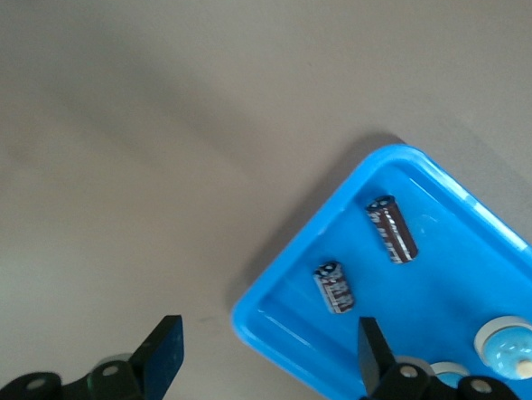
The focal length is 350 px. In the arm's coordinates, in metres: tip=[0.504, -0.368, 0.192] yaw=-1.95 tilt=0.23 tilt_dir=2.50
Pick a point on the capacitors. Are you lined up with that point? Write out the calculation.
Capacitors: at (334, 288)
Spot straight below the gripper: (293, 208)
Offset right in the picture ≈ 0.042 m
Offset up in the picture ≈ -0.072 m
Picture right, in the arm's axes = (cos(yaw), sin(yaw)) = (cos(-1.95), sin(-1.95)) = (-0.370, -0.929)
Picture up, in the arm's axes = (-sin(yaw), cos(yaw)) = (0.929, -0.370)
Move = offset right × picture right + offset up × picture up = 0.042 × (-0.370, -0.929) + (-0.072) × (0.929, -0.370) = (-0.082, -0.012) m
Target = tip + move = (0.504, -0.368) + (-0.082, -0.012) = (0.422, -0.380) m
Distance to move = √((-0.082)² + (-0.012)²) = 0.083 m
Lined up (within 0.02 m)? 0.083 ≥ 0.02, so no
